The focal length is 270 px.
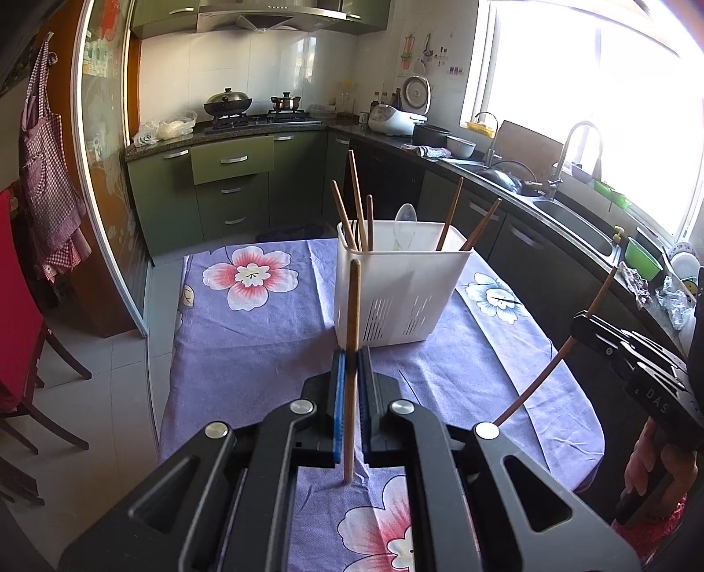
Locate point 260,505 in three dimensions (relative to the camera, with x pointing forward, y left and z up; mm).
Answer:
(41, 19, -46)

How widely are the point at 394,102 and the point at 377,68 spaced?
1.394ft

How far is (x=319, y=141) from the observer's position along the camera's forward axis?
1536 millimetres

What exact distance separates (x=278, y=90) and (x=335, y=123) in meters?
0.595

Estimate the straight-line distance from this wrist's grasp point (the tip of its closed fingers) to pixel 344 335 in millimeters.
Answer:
189

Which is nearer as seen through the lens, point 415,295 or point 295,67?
point 415,295

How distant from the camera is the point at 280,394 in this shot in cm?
28.7

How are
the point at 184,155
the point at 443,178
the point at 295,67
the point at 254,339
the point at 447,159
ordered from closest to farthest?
the point at 254,339
the point at 443,178
the point at 447,159
the point at 184,155
the point at 295,67

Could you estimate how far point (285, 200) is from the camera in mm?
1702

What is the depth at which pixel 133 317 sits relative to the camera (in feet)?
3.211

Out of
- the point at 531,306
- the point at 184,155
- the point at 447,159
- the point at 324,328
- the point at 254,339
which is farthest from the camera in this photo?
the point at 184,155

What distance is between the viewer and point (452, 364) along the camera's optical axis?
1.123 feet

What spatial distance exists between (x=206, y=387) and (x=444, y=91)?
1.827 m

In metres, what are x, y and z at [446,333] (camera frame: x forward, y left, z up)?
(0.386, -0.146, -0.067)

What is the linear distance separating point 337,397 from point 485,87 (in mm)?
1825

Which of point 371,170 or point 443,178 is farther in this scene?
point 371,170

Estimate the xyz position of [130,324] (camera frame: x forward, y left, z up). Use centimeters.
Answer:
(103.7, 112.3, -18.6)

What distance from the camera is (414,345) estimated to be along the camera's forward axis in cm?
36.0

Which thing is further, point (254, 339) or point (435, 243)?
point (254, 339)

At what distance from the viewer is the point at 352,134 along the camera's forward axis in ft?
4.321

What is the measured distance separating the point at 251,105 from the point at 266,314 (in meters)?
1.955

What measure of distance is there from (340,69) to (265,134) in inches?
42.56

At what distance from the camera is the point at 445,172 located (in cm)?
90.4

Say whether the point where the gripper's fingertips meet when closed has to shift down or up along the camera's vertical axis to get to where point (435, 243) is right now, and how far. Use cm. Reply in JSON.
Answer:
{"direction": "up", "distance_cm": 9.0}

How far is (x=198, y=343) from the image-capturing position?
32.1cm

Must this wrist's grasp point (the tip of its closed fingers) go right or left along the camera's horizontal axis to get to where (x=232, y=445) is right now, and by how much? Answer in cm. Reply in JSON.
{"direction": "left", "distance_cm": 3.3}

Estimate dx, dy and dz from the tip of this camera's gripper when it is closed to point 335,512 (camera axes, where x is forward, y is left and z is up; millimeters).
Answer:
(61, 13, -178)
